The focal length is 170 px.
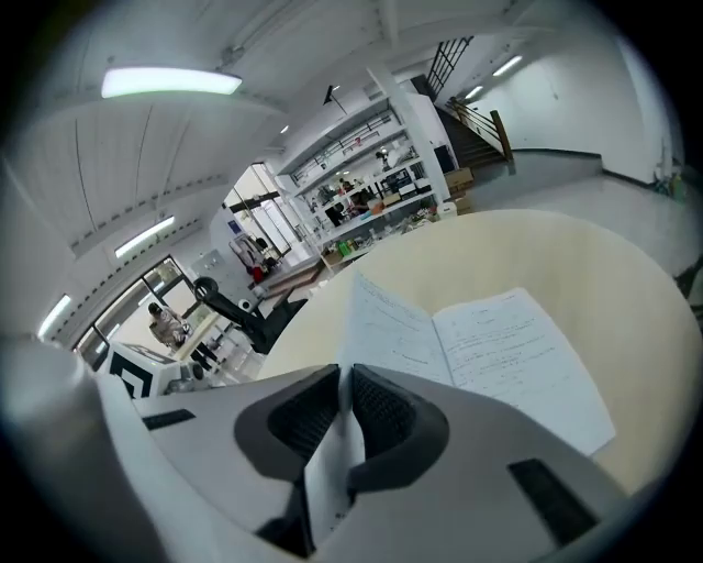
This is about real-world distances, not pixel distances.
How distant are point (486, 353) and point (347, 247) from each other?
8.338 feet

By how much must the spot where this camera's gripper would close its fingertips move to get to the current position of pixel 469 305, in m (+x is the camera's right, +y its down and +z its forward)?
(0.216, -0.020, 0.140)

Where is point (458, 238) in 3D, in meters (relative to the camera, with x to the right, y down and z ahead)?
(0.324, -0.140, 0.423)

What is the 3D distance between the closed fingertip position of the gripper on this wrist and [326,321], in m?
0.36

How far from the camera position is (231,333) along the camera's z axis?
3.45 metres

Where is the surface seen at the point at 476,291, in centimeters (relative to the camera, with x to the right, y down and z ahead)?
(23.6, 1.1, 26.0)

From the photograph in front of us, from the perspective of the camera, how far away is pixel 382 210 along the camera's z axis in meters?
2.06

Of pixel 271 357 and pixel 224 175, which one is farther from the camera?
pixel 224 175

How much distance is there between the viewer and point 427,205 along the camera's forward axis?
6.790ft

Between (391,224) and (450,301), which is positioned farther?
(391,224)

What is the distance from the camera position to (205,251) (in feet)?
11.93

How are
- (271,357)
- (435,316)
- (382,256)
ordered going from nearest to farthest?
(435,316) → (271,357) → (382,256)

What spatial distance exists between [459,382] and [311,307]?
493 millimetres

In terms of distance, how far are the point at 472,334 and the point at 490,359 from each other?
0.05 meters

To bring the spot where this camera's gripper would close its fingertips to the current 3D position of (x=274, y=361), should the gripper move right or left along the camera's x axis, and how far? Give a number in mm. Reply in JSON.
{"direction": "left", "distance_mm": 206}

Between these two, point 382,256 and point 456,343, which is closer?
point 456,343

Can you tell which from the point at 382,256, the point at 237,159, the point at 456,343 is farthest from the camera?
the point at 237,159

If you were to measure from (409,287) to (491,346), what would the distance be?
0.735 feet

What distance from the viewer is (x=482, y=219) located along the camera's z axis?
43.2 cm

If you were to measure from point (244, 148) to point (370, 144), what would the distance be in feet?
7.77

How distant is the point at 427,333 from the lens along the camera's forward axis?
0.803ft

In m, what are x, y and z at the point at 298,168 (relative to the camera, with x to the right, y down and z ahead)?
(-0.833, -1.972, 2.391)

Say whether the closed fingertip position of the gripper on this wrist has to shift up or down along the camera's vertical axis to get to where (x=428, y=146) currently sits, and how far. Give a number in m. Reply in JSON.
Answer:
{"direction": "up", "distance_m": 1.877}

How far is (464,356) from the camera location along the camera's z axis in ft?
0.63

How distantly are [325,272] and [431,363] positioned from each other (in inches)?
120.62

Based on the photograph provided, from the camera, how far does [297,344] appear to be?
1.450 feet

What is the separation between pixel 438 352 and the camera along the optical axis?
219mm
